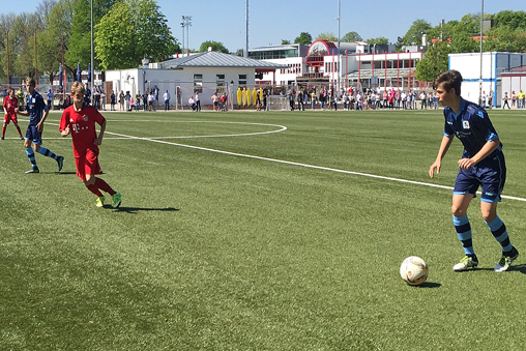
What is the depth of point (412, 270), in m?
5.543
